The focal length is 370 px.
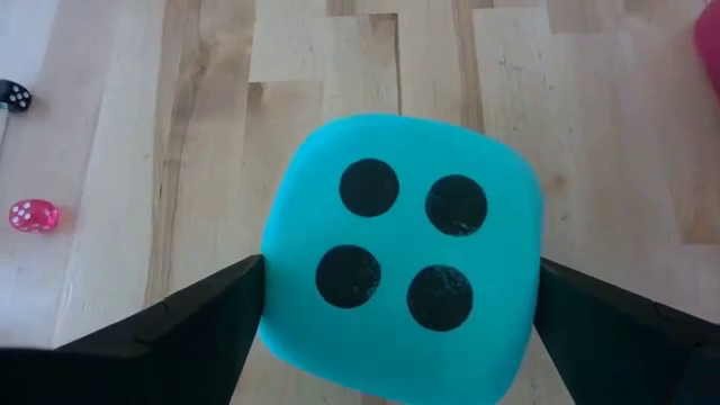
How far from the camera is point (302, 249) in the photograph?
3.95 inches

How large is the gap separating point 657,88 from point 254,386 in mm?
258

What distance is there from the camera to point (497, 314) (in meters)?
0.092

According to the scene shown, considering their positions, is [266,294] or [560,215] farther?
[560,215]

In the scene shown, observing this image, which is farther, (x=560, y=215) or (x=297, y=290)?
(x=560, y=215)

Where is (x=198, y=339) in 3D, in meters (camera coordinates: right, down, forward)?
(-0.032, 0.026, 0.071)

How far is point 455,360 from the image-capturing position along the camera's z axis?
0.090m

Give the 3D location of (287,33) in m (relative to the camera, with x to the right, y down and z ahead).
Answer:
(-0.045, -0.103, 0.216)

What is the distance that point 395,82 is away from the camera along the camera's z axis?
0.204 m

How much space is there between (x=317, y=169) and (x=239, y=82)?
0.134 m

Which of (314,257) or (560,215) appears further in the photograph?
(560,215)

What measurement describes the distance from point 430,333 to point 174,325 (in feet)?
0.192

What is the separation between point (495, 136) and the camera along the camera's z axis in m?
0.193

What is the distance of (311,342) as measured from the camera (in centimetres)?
9.6

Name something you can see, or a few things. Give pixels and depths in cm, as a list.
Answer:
- teal die [399,259]: 9.6 cm

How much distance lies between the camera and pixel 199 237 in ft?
0.613

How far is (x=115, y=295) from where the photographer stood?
181 millimetres

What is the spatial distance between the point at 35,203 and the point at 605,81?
1.009 feet
